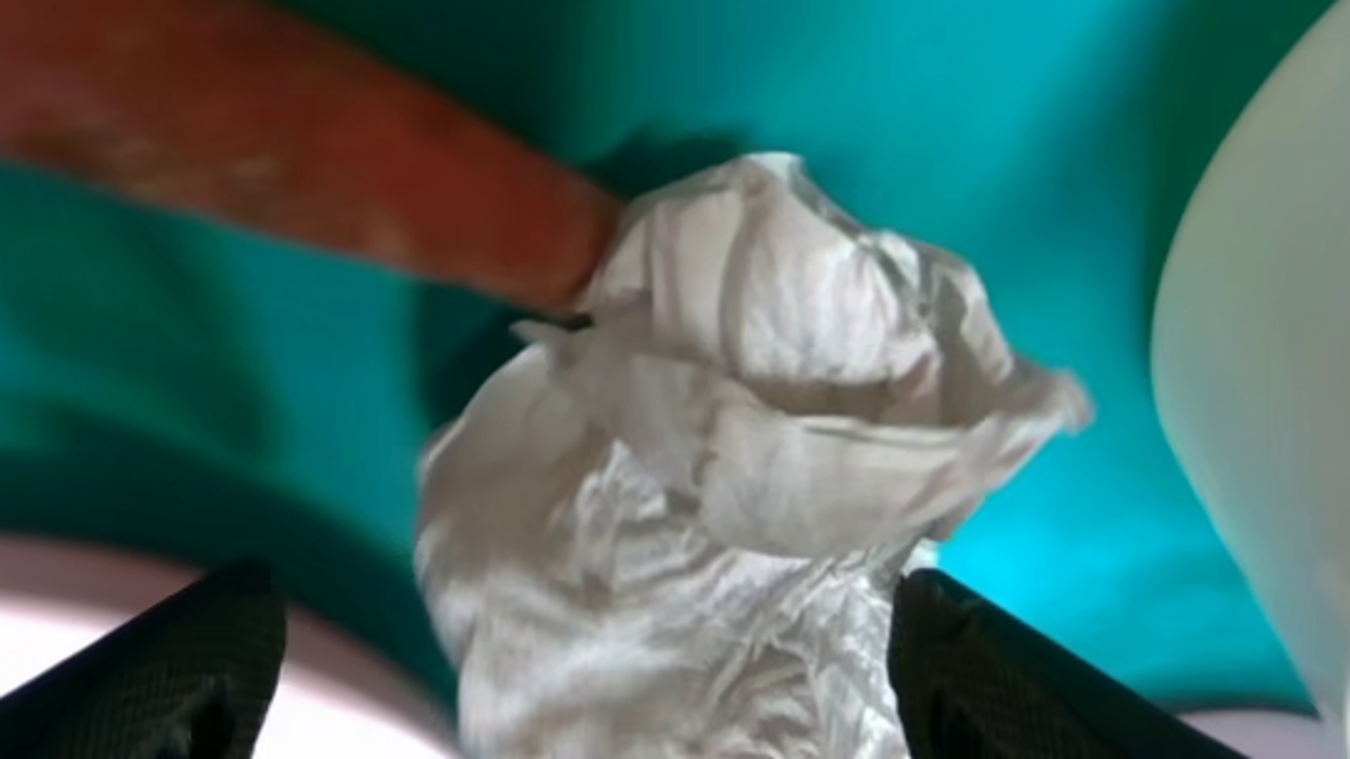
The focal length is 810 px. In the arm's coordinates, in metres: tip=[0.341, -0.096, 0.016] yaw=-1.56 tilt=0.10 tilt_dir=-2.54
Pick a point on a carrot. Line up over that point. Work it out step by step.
Carrot: at (6, 26)
Where the gripper would land: (575, 482)
Error right in the picture ≈ -0.042 m
Error up in the picture ≈ 0.066 m
Picture right, in the arm's axes = (cos(yaw), sin(yaw)) = (cos(-1.56), sin(-1.56)) = (0.011, -1.000)
Picture up, in the arm's axes = (-sin(yaw), cos(yaw)) = (1.000, 0.011)
Move = error right × picture right + error up × picture up = -0.042 × (0.011, -1.000) + 0.066 × (1.000, 0.011) = (0.066, 0.043) m
Target = tip + move = (0.341, -0.096) + (0.066, 0.043) = (0.407, -0.053) m
Distance to move = √(0.066² + 0.043²) = 0.079 m
Lined up before moving (within 0.02 m)? 0.079 ≥ 0.02, so no
